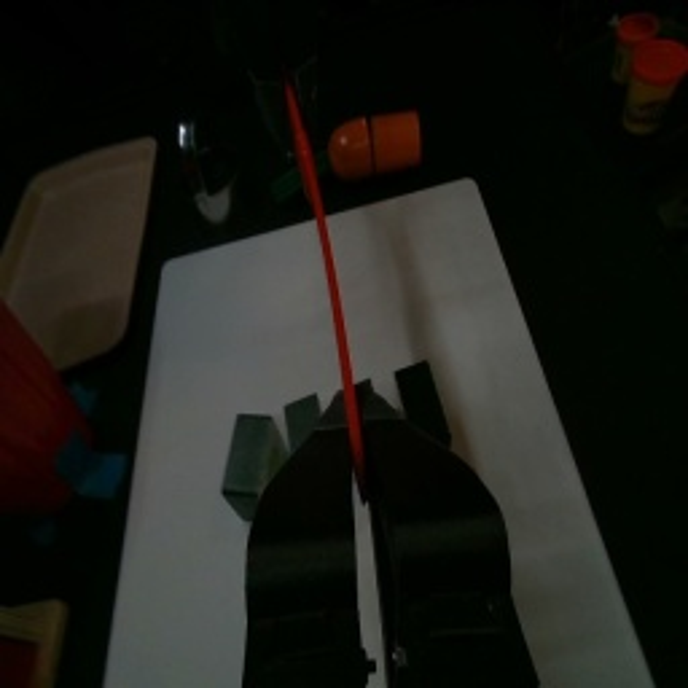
viewer distance to the surface at [159, 141] (centimeters) = 41.0
the surface at [55, 302] camera distance (centimeters) = 34.1
depth reading for the surface at [240, 466] (centimeters) = 22.6
the surface at [178, 278] z distance from camera (centimeters) = 33.1
camera depth of the surface at [237, 541] (centimeters) = 24.1
sensor-to-surface at [479, 213] distance (centimeters) = 30.8
the surface at [55, 221] range from camera (centimeters) = 38.3
